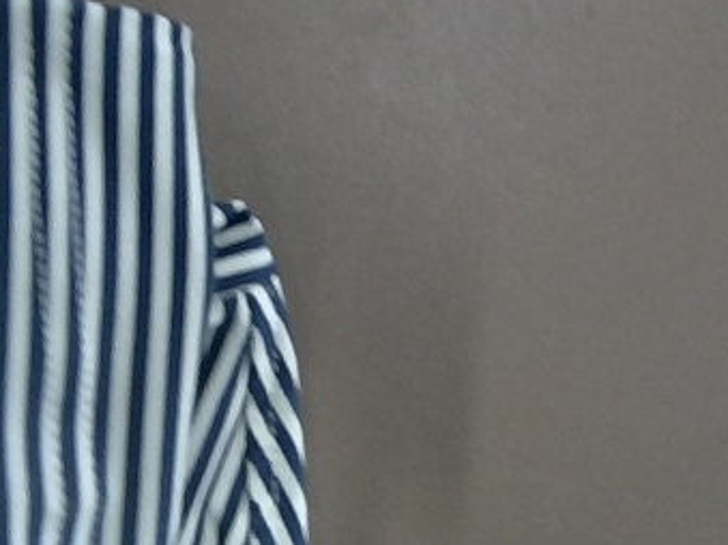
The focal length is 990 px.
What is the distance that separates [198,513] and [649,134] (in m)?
0.134

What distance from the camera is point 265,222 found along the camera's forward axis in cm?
20.4

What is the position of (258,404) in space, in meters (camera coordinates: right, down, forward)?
(-0.021, 0.026, 0.197)

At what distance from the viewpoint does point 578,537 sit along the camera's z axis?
22.0cm

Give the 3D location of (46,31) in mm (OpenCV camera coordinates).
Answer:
(-57, -44, 178)

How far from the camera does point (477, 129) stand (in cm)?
22.1

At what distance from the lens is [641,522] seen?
225 mm

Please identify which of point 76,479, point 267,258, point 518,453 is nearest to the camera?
point 76,479

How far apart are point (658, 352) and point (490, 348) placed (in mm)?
42

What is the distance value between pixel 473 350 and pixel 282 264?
4.6 cm

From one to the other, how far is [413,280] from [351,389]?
0.089ft

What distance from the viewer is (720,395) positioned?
23.4 cm

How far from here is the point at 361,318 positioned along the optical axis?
0.686ft

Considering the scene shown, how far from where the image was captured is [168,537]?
0.594 feet

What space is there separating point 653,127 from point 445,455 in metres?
0.092

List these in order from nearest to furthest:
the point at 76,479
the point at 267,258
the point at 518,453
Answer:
the point at 76,479 → the point at 267,258 → the point at 518,453

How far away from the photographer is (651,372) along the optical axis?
22.9 cm

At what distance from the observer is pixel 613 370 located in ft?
0.742

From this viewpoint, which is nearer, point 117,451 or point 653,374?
point 117,451

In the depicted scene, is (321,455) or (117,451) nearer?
(117,451)

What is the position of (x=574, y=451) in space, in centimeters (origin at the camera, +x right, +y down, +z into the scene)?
(4.7, 4.0, 22.1)

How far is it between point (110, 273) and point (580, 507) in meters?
0.115

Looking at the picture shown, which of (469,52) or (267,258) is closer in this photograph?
(267,258)
